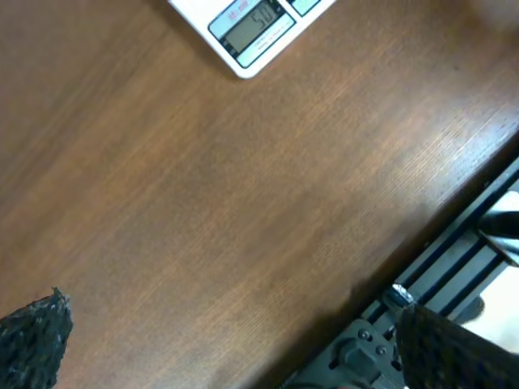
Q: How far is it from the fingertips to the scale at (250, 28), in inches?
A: 12.1 in
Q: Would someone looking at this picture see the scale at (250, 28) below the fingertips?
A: no
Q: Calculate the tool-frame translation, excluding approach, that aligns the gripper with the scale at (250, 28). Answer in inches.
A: right: 0.4 in / up: 2.7 in
